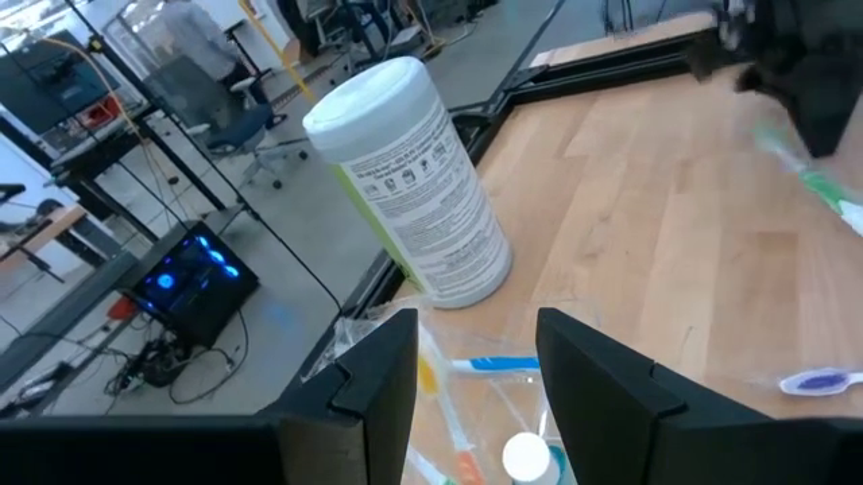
Q: Along the viewing direction, how far away is the white canister located at 379,125 (centimeters)? A rough figure will do. Number only.
A: 31
Q: The white canister located at 379,125 — how wide is it in reality (centimeters)? A rough figure will do. Number only.
A: 10
